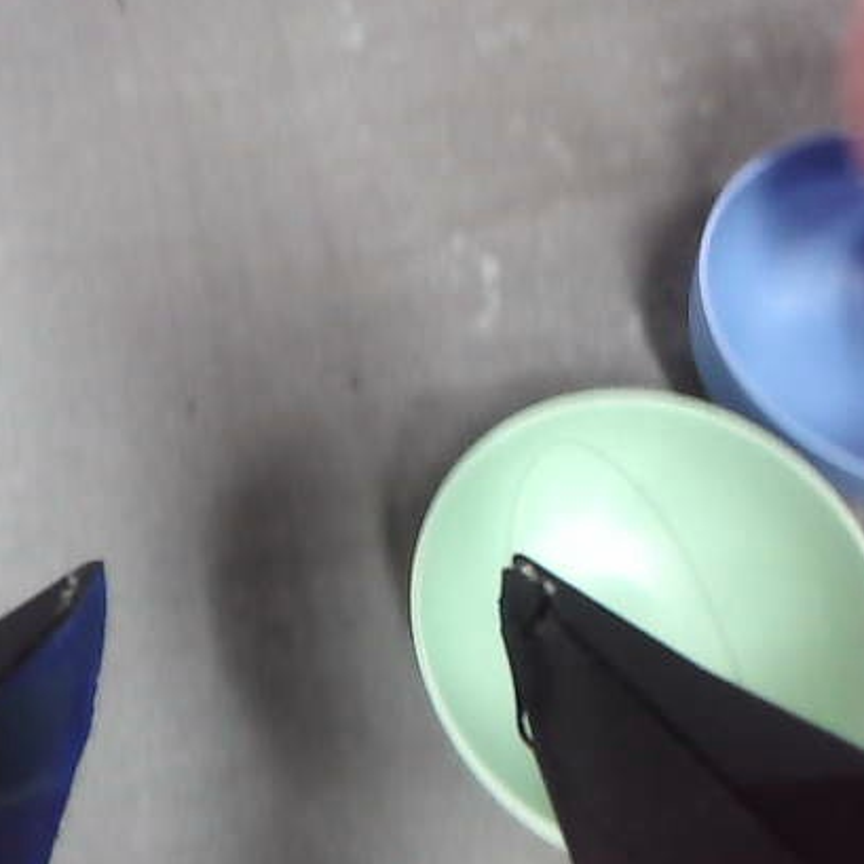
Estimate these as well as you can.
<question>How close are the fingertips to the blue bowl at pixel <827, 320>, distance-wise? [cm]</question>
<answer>37 centimeters</answer>
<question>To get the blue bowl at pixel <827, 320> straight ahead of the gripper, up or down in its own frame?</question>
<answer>Down</answer>
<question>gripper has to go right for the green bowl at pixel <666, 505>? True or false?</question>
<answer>True</answer>
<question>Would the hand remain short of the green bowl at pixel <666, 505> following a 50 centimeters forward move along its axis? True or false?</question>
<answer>False</answer>
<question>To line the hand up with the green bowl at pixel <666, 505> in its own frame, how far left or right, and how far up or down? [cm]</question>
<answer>13 centimeters to the right, then 9 centimeters down</answer>
